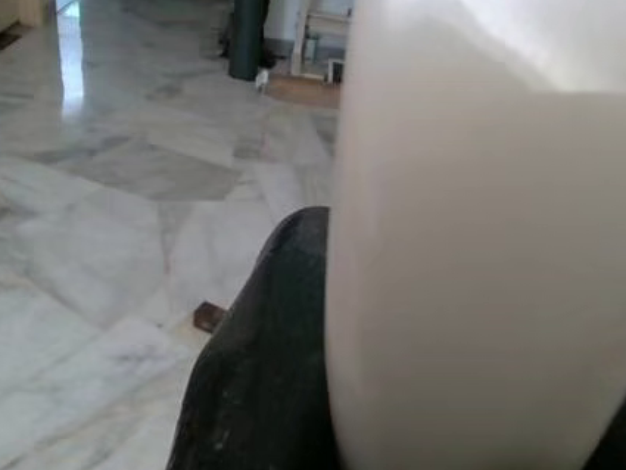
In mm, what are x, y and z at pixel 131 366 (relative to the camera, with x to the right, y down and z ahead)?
(-343, 248, 1141)

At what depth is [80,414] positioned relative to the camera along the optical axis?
1.035 meters

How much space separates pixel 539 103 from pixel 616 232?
0.016 metres

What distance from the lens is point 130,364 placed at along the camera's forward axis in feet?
3.751

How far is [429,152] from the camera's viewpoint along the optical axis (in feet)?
0.182

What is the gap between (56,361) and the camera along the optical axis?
3.684ft

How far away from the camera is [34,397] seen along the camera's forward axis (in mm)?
1051

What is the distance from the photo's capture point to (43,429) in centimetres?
100.1

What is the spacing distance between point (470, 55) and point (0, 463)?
42.81 inches

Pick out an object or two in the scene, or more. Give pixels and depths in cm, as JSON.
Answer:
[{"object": "cream dustpan handle", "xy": [539, 242], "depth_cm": 5.7}]

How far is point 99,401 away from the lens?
3.489ft

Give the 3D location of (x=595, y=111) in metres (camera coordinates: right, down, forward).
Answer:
(0.025, -0.011, 0.052)

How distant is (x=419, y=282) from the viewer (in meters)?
0.060
